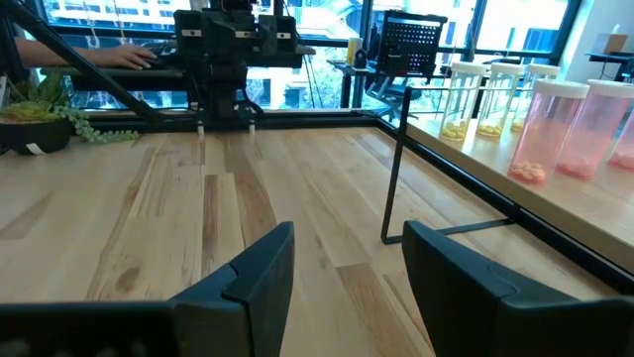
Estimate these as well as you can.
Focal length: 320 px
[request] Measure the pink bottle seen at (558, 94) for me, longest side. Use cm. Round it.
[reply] It's 6 cm long.
